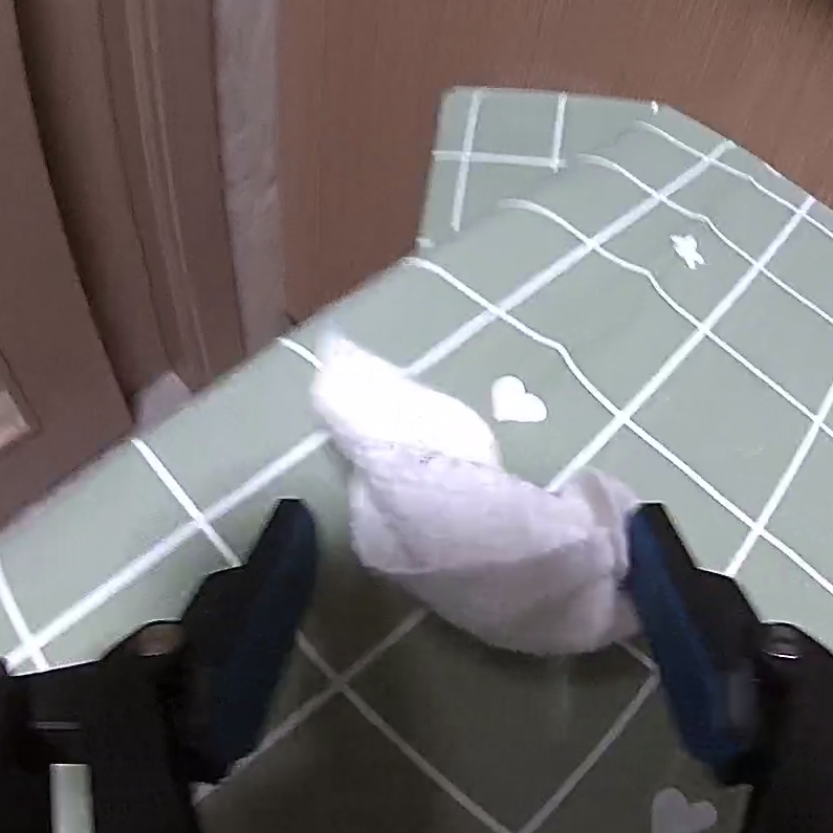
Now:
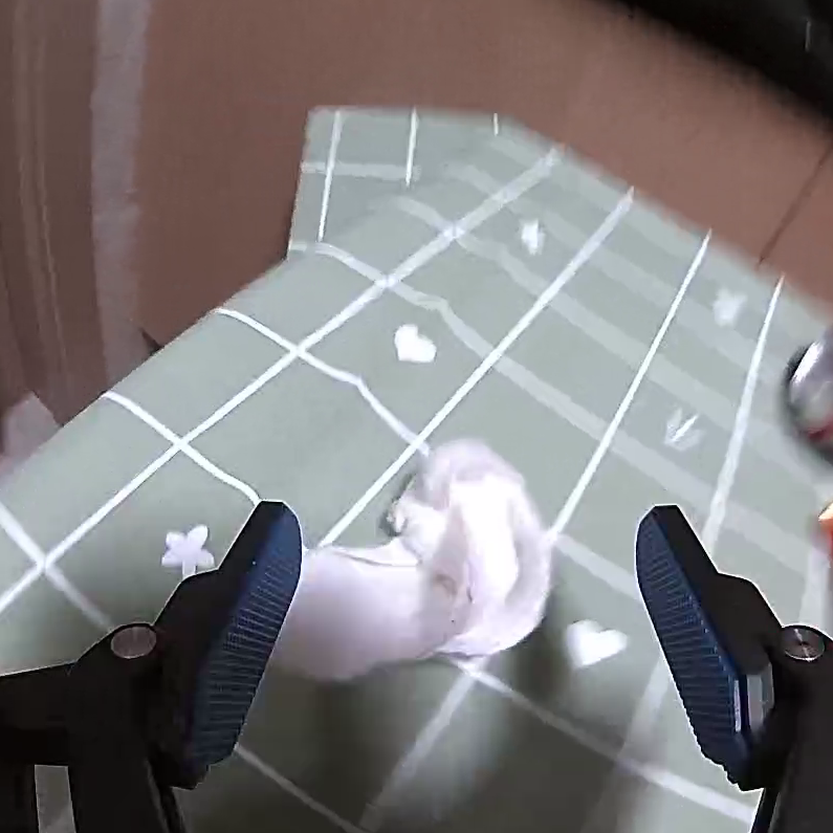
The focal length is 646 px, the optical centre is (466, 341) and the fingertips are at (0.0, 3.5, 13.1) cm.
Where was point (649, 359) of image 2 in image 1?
[821, 417]
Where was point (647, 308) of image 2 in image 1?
[823, 351]
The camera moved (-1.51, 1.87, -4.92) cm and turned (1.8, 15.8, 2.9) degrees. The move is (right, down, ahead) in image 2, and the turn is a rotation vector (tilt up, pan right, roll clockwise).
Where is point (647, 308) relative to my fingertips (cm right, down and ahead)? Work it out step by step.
Same point in image 1: (823, 351)
Lens distortion: noticeable, but triangulation still works here
Without the rotation = (823, 351) rotated by (-1.8, -15.8, -2.9) degrees = (617, 357)
Disparity in y = 357 - 308 = 49 px
Pixels from centre = 357 - 341 = 16 px
Depth = (focal length * move down - pixels from centre * move ahead) / disparity = (646 * 1.87 - 16 * (-4.92)) / 49 = (1208.02 - (-78.72)) / 49 = 1286.74 / 49 = 26.3 cm
Right of the camera ~ 7.6 cm
Down from the camera ~ -1.4 cm
From the fingertips = (right, down, depth) - fingertips = (7.6, -1.4, 26.3) - (0.0, 3.5, 13.1) = (7.6, -4.9, 13.2) cm
Between the fingers? no
